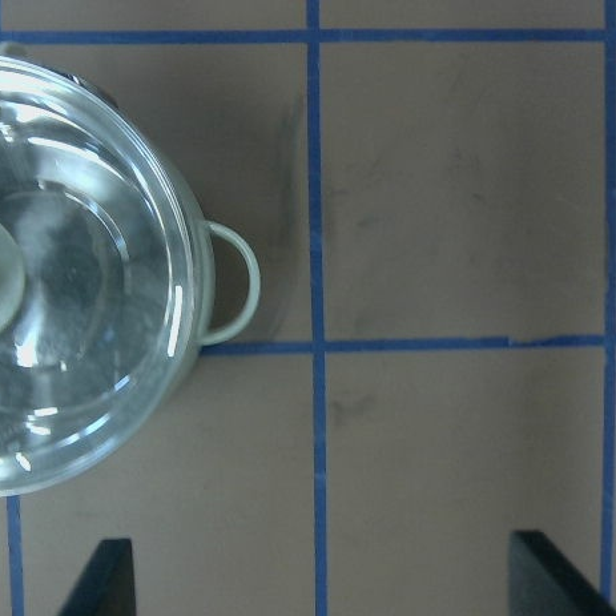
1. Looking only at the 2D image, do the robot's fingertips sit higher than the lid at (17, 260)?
no
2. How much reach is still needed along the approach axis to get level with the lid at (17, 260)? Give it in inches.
6.8
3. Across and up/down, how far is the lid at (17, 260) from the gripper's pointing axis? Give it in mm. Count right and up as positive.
[-146, 74]
